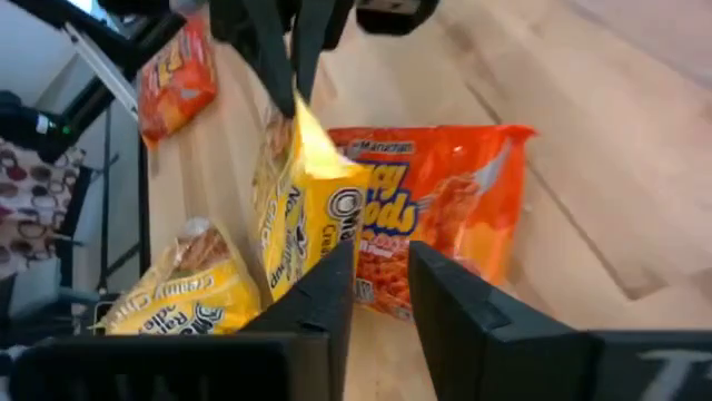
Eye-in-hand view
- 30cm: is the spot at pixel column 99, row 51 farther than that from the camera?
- Yes
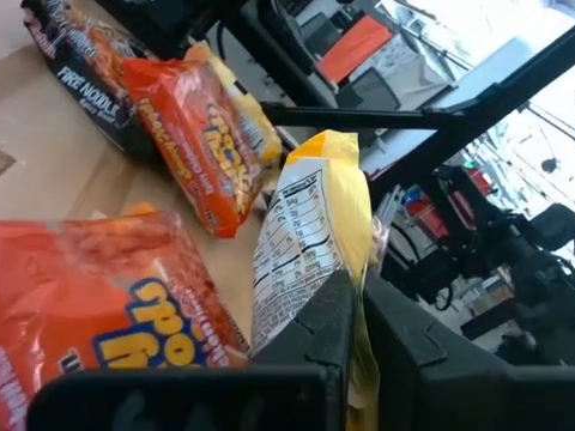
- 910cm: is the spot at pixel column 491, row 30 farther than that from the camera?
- No
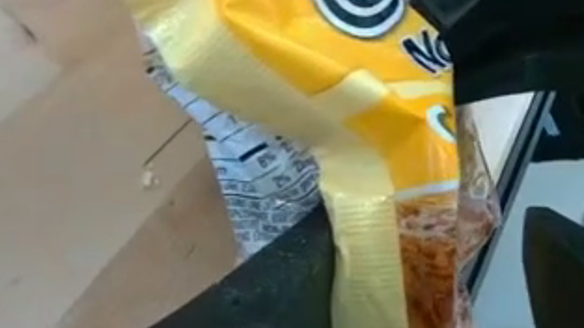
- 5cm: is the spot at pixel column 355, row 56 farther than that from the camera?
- Yes
